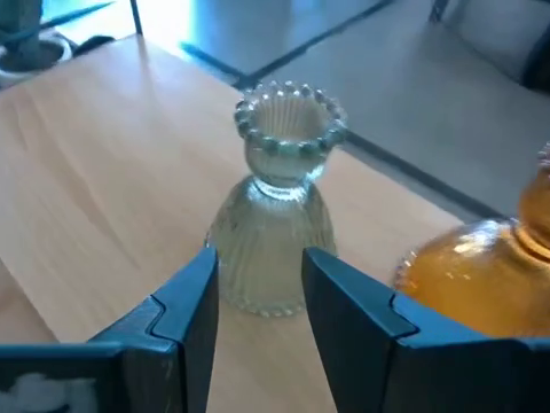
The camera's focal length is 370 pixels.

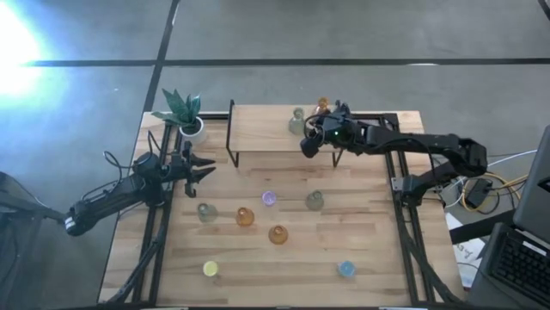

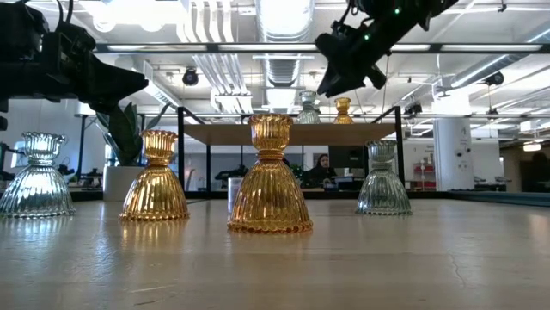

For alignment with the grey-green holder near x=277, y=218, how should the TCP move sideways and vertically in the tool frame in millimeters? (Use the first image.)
7 mm right, 1 mm up.
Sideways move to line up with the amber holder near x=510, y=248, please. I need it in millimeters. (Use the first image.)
92 mm right.
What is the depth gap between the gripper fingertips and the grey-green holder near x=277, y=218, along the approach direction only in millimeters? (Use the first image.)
37 mm.
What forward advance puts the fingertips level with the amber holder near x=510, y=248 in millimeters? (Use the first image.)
26 mm.
